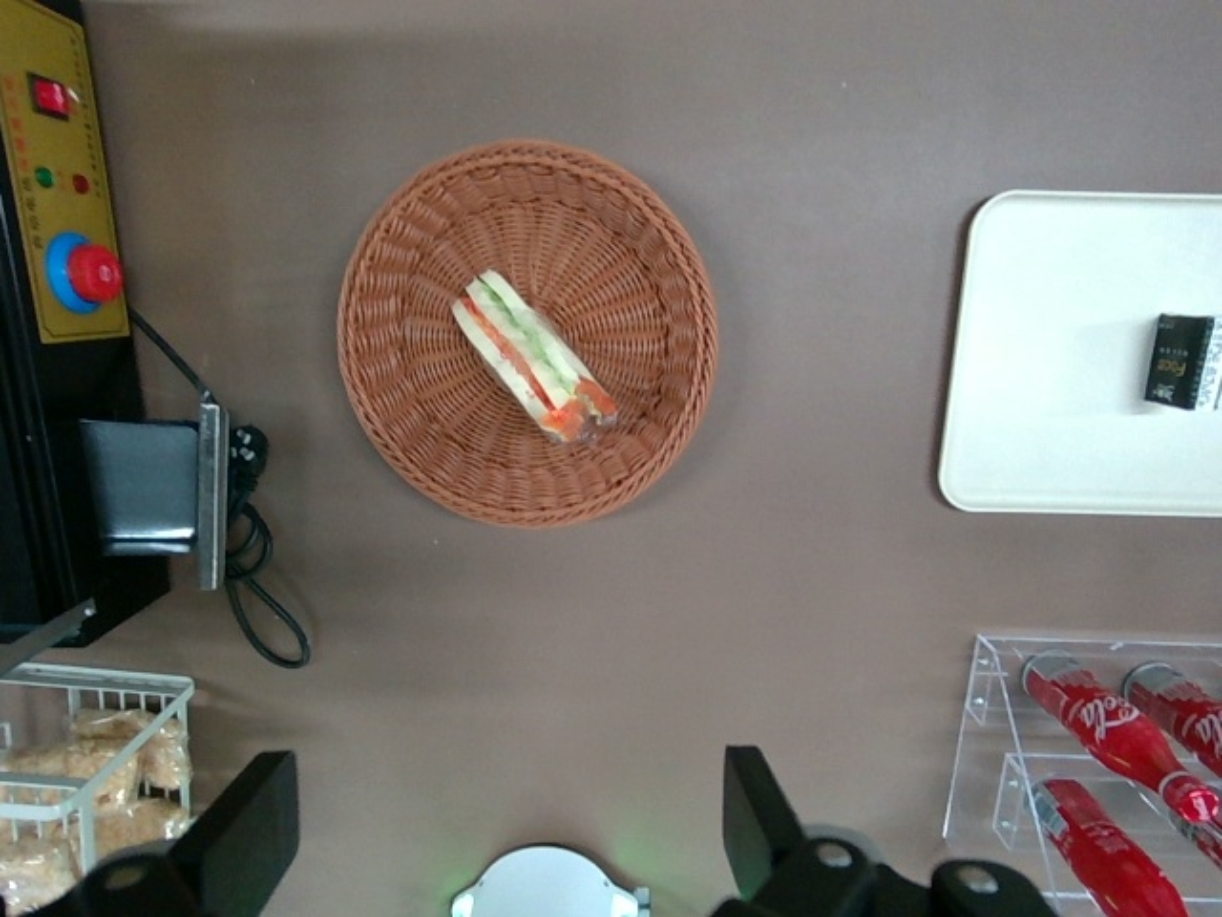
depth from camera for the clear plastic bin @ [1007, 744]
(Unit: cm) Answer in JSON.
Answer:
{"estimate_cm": 69.7}
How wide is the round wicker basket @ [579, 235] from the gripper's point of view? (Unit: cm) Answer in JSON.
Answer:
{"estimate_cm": 29.5}
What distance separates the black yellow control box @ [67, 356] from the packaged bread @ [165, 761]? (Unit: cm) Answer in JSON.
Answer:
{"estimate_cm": 35.6}
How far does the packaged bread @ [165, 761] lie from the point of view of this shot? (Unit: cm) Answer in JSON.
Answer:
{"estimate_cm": 64.4}
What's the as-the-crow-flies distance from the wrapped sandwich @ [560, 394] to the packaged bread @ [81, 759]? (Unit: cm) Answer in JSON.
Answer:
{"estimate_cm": 50.7}
